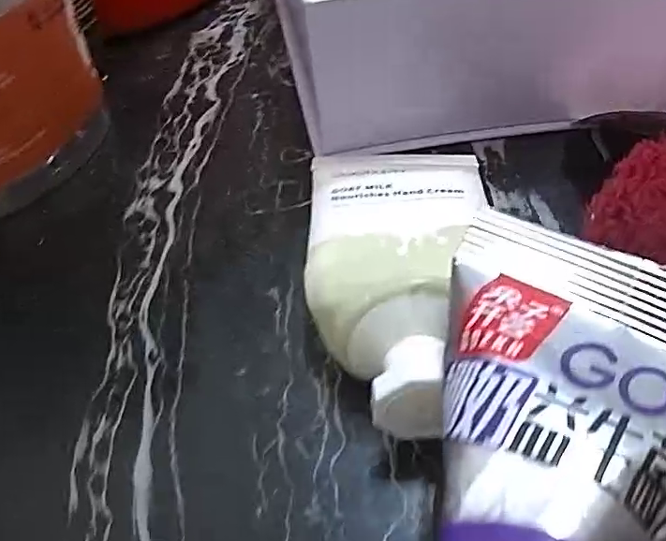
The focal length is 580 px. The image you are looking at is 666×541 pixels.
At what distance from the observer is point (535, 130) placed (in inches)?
7.55

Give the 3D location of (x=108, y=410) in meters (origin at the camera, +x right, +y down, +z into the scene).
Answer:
(-0.059, 0.034, 0.139)

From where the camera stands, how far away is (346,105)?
176mm

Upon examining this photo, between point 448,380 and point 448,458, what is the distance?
14mm

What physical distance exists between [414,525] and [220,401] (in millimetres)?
56

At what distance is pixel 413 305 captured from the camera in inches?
4.45

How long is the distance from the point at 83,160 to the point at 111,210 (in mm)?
38

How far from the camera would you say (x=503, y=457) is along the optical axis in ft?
0.213

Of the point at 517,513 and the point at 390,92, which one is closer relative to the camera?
the point at 517,513

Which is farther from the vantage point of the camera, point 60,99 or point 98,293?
point 60,99

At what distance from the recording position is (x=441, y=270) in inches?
4.96

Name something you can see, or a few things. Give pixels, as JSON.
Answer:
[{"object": "cream tube", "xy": [388, 274]}]

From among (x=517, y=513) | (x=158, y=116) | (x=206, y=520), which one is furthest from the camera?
(x=158, y=116)

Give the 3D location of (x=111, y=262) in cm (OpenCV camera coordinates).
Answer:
(-7.1, -0.5, 17.5)

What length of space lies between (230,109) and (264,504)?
159 millimetres

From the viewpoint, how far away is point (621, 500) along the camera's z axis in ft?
0.188

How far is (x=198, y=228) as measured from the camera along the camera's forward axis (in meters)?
0.178

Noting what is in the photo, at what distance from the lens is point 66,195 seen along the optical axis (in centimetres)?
20.3
